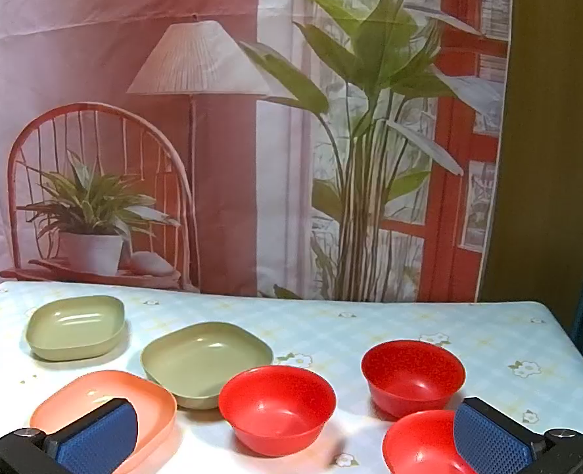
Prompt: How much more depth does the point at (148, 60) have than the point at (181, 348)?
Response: ~159 mm

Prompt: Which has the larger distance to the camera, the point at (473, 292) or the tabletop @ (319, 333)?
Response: The point at (473, 292)

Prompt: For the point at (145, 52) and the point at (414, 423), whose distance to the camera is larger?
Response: The point at (145, 52)

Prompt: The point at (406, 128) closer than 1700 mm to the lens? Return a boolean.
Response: True

